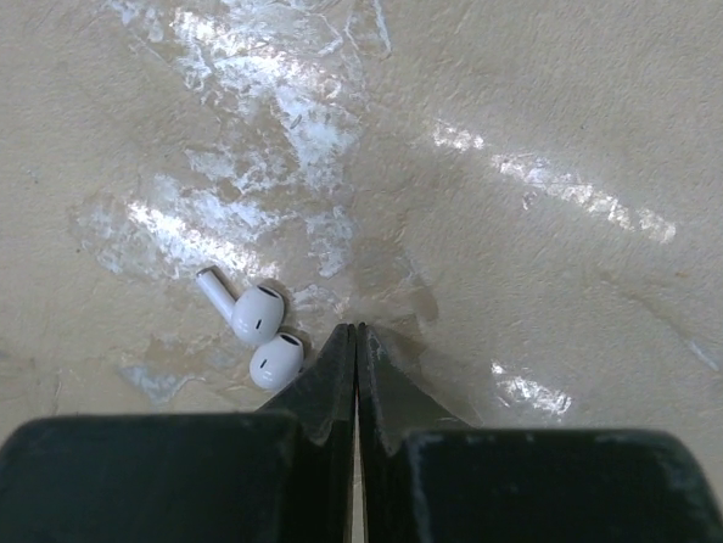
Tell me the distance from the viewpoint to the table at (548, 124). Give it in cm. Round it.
13 centimetres
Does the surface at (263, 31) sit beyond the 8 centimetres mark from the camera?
Yes
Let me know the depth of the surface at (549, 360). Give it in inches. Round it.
6 inches
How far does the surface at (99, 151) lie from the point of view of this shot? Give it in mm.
155 millimetres
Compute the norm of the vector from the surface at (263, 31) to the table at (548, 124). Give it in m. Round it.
0.09 metres
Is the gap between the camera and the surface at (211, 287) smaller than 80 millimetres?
No
